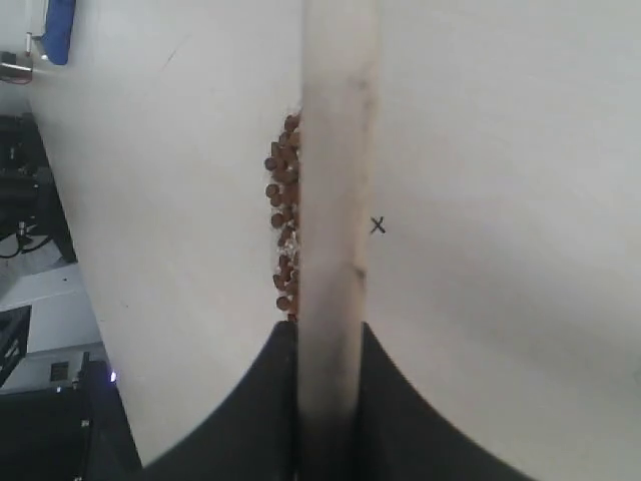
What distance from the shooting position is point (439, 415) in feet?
0.261

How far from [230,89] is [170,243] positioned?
5.97 inches

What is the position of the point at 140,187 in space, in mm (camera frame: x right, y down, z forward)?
(-182, -35, 505)

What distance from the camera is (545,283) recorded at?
146 mm

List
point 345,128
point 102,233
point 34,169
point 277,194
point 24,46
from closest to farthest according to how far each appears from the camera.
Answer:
point 345,128 < point 277,194 < point 102,233 < point 34,169 < point 24,46

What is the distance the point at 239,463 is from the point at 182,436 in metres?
0.346

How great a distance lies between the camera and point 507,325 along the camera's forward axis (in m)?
0.156

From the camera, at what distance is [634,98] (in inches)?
5.14

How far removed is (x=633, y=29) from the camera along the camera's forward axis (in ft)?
0.432

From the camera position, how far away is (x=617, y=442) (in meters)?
0.128

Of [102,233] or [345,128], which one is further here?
[102,233]

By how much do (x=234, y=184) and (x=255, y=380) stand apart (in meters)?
0.245

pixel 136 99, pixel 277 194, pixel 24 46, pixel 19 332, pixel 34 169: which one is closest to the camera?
pixel 277 194

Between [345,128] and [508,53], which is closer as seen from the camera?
[345,128]

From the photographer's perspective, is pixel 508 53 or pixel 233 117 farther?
pixel 233 117

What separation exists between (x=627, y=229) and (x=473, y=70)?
7.5cm

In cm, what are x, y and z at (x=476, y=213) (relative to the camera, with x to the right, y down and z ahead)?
(5.3, -0.3, 16.8)

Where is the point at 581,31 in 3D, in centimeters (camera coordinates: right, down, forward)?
(7.5, -5.5, 14.3)

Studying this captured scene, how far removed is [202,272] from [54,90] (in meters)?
0.939

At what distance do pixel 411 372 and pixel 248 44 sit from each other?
22.9 cm

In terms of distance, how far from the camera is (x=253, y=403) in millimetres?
81

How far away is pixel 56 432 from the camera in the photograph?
0.491 meters

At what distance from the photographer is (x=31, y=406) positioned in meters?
0.500
